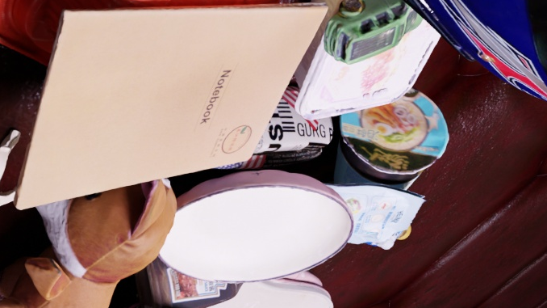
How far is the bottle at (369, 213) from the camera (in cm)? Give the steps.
Opposite edges: (329, 186), (421, 202)
True span ≈ 12.0 cm
Span in pixels = √((421 - 329)² + (202 - 186)²) = 93 px
Focal length ≈ 740 px
Distance = focal length × true span / span in pixels = 740 × 12.0 / 93 = 95.5 cm
